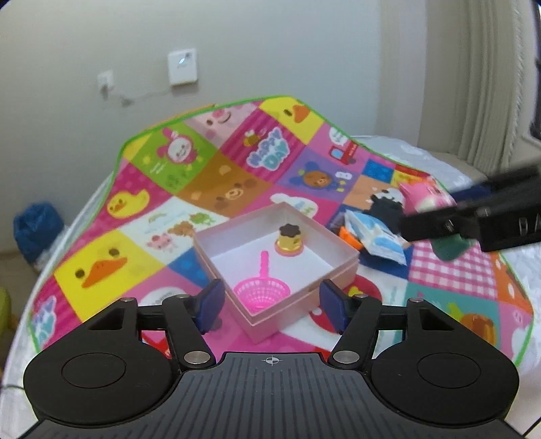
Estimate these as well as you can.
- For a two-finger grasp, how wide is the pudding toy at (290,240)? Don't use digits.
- Five centimetres.
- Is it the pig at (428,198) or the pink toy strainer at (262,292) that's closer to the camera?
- The pig.
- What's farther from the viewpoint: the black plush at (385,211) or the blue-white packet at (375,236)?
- The black plush.
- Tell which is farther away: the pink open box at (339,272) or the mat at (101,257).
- The mat.
